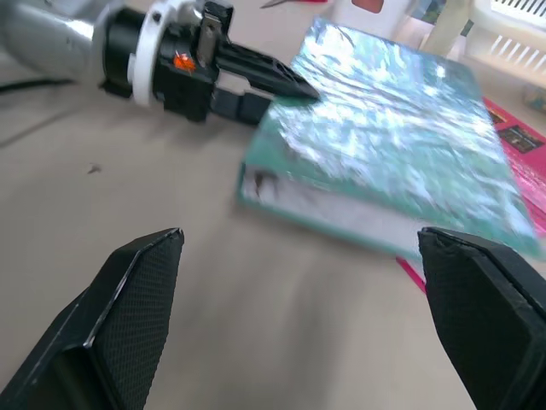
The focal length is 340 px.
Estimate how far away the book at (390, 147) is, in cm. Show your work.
Real span ≈ 15.4 cm
Opposite edges: (270, 108), (518, 189)
Apparent span = √((518 - 270)² + (189 - 108)²) = 261 px
Depth = focal length × real span / apparent span = 340 × 15.4 / 261 = 20.1 cm
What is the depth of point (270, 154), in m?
0.177
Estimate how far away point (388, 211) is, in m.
0.170
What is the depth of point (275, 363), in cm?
15.7
